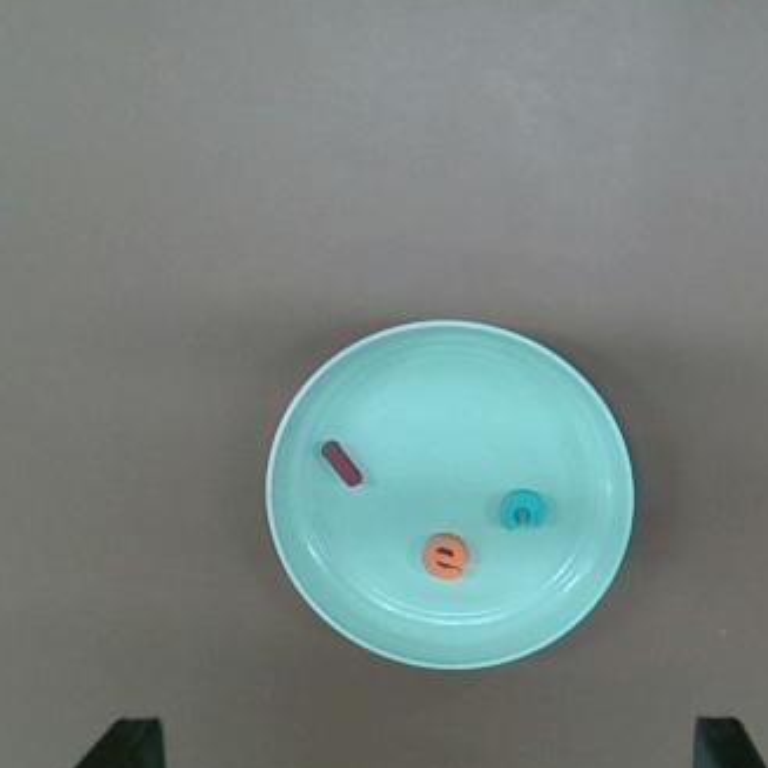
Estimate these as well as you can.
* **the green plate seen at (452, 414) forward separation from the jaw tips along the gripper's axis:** 0.34 meters
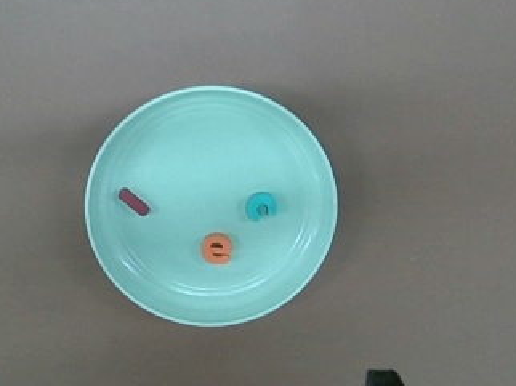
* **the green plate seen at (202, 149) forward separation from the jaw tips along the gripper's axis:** 0.34 meters
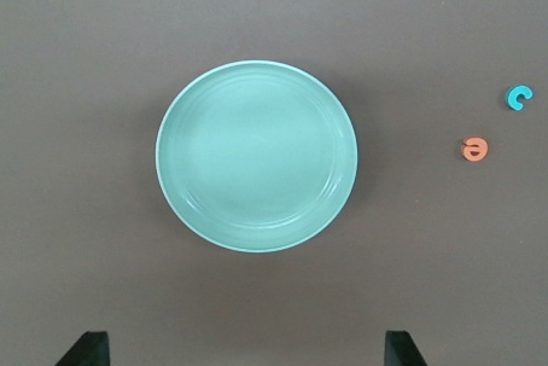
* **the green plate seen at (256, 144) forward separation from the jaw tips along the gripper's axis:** 0.32 meters
